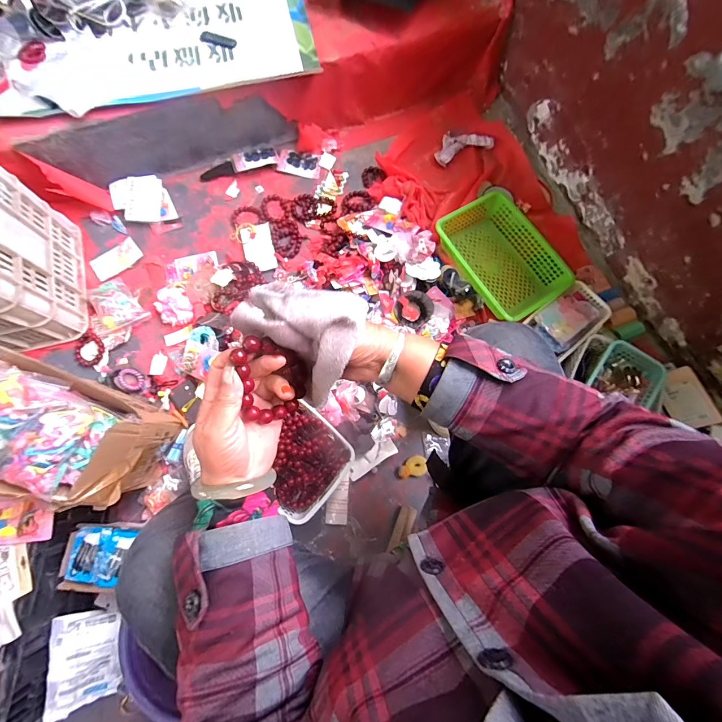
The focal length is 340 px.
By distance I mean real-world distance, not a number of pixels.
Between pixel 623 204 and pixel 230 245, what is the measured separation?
1040 mm

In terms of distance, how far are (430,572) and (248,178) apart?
3.624ft

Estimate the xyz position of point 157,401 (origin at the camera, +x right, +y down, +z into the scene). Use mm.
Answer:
(-492, 99, 813)

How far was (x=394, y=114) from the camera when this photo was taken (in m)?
1.076

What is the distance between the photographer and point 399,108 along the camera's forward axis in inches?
41.84

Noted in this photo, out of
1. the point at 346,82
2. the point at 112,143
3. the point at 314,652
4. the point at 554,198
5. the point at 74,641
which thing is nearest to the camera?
the point at 314,652

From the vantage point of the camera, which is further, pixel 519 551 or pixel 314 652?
pixel 314 652

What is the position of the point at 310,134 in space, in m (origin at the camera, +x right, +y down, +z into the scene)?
(-0.153, -0.688, 1.021)

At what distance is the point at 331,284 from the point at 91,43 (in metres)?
0.874

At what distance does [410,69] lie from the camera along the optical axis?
3.252 feet

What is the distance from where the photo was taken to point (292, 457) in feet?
2.324

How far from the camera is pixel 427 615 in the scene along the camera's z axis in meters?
0.241

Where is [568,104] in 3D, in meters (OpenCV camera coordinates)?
(0.564, -0.698, 0.915)

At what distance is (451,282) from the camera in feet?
2.803

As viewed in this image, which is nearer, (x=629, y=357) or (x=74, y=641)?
(x=74, y=641)

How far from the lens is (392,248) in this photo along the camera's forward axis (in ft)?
2.746

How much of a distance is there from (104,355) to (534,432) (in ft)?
3.122

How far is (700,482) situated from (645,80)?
0.959 metres

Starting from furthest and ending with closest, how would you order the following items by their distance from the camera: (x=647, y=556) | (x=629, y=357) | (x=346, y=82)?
(x=346, y=82) > (x=629, y=357) > (x=647, y=556)

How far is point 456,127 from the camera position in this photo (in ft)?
3.584

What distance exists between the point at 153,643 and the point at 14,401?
0.413m

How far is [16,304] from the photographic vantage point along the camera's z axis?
2.232ft
